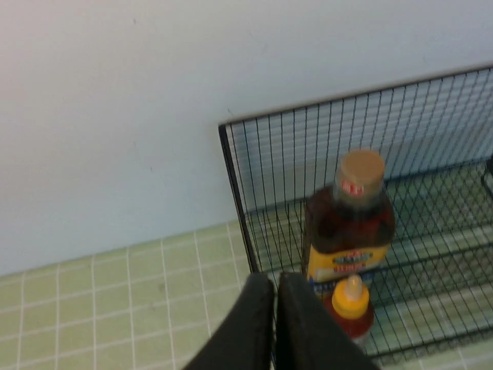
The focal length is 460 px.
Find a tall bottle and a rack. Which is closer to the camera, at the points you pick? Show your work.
Tall bottle: at (350, 216), depth ≈ 37.6 cm
Rack: at (482, 275), depth ≈ 59.4 cm
Compare the depths: 37.6 < 59.4
Closer: tall bottle
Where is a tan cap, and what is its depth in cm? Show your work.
Pixel: (359, 178)
Opposite edges: (357, 197), (363, 150)
Apparent size = √((363 − 357)² + (197 − 150)²) = 47 px
Real size ≈ 3.8 cm
Depth = focal length × real size / apparent size = 460 × 3.8 / 47 = 37.2 cm
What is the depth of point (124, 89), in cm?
41.2
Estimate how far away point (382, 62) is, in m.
0.47
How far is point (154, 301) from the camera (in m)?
0.61
